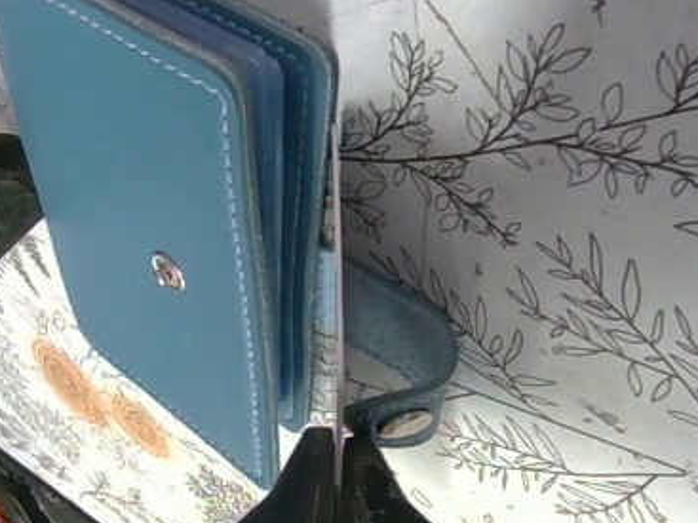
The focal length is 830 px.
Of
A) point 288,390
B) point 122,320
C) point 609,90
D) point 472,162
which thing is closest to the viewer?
point 609,90

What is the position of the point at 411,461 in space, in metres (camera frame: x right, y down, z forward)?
(0.014, 0.044, 0.180)

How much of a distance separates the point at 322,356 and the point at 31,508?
360mm

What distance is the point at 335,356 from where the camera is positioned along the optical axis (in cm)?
15.3

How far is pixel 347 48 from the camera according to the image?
12.9 cm

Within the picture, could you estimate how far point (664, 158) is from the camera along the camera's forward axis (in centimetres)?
10.5

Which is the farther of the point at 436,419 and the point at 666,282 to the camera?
the point at 436,419

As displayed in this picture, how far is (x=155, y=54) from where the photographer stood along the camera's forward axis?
0.122 m

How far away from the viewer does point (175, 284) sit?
0.154m

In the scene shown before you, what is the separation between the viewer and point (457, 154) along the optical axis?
0.127m

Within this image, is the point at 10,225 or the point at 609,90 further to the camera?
the point at 10,225

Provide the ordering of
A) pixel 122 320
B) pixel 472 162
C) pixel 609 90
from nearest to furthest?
1. pixel 609 90
2. pixel 472 162
3. pixel 122 320

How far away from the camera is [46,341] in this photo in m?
0.292

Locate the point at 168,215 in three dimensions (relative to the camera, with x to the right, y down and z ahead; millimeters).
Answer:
(-31, -7, 141)

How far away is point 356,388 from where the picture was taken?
16.4 cm

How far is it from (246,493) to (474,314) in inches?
5.41

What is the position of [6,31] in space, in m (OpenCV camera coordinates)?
(-0.060, -0.040, 0.147)

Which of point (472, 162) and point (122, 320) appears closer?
point (472, 162)

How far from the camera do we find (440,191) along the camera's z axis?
13.3 centimetres

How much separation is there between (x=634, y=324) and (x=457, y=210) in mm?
32

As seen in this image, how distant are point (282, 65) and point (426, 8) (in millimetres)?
23

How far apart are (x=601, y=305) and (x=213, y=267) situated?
0.207 feet
